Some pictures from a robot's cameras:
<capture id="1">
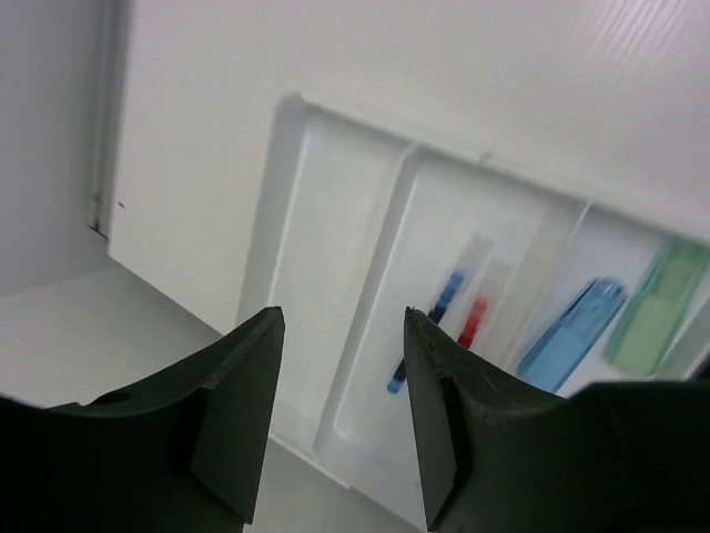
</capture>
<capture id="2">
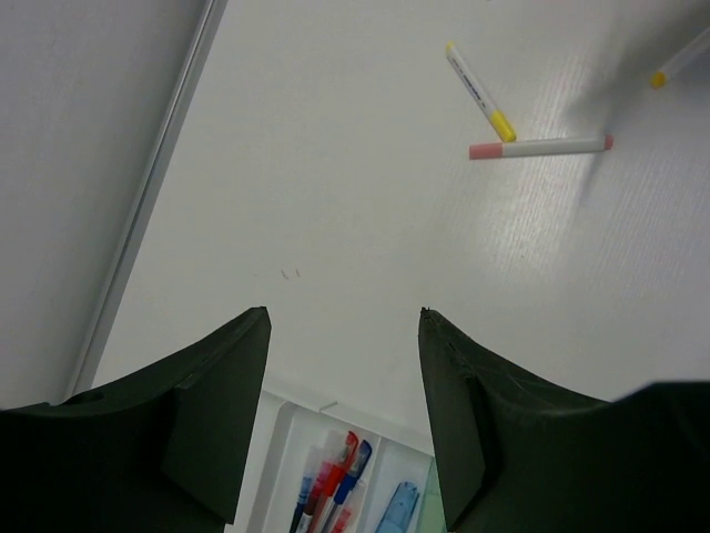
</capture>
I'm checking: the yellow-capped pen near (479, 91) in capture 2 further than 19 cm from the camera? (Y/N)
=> Y
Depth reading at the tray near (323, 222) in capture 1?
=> 33.1 cm or so.
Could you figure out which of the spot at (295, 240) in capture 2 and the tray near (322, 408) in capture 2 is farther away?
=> The spot at (295, 240) in capture 2 is the farther one.
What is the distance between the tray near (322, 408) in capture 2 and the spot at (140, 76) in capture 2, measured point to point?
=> About 47.5 cm apart.
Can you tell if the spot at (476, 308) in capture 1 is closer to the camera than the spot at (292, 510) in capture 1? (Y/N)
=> Y
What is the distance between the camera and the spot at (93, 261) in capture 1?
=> Close to 52.8 cm.
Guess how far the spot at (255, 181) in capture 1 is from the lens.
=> 35.1 cm from the camera.
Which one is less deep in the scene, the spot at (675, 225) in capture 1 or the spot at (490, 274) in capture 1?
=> I'd say the spot at (675, 225) in capture 1.
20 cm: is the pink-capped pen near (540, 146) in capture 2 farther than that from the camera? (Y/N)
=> Y
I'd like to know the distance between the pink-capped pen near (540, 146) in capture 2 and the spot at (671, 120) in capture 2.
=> I'd say 10.5 cm.
